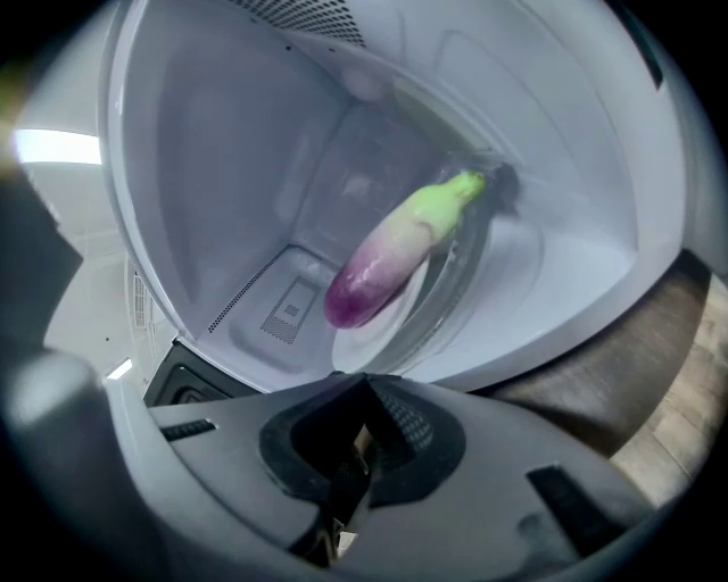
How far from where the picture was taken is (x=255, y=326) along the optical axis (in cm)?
22.0

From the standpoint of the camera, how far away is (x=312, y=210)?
290 mm

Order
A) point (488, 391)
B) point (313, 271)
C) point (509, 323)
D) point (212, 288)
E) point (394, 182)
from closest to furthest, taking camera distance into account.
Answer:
1. point (509, 323)
2. point (488, 391)
3. point (212, 288)
4. point (394, 182)
5. point (313, 271)

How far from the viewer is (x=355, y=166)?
0.23 m

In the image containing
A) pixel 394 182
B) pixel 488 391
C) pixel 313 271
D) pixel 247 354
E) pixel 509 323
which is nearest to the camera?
pixel 509 323

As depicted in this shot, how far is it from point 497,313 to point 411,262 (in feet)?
0.16

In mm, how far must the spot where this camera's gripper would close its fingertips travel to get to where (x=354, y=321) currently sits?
41

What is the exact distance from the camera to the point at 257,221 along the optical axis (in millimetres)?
195

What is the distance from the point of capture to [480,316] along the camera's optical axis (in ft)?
0.24

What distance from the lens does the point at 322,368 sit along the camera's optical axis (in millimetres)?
224

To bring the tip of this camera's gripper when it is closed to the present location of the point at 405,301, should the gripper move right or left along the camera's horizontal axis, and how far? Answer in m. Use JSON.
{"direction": "right", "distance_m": 0.031}

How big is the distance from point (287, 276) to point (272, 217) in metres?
0.12

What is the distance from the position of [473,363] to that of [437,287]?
5.1 cm

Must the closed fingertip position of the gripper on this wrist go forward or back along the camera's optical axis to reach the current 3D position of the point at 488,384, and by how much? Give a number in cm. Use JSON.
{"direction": "back", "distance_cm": 3.4}

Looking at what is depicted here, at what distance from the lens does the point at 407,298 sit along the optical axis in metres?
0.10

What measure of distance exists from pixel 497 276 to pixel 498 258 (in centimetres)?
1.3

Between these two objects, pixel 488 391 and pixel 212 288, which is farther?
pixel 212 288

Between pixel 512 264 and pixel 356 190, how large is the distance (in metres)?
0.25

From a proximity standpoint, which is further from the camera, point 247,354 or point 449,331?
point 247,354

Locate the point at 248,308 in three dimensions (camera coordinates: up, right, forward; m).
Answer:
(-0.030, -0.171, 0.222)

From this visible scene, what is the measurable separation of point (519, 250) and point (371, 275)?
0.269 feet

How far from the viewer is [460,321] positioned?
82 mm

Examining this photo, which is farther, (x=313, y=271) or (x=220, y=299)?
(x=313, y=271)

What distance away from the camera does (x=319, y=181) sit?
0.826 feet

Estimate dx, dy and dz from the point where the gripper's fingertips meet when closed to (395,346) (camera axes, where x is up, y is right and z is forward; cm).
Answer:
(1.5, 2.6, 0.1)

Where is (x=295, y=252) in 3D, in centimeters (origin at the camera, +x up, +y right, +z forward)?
(7.2, -14.2, 32.9)

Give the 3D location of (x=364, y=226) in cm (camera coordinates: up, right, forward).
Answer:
(11.1, -0.2, 29.8)
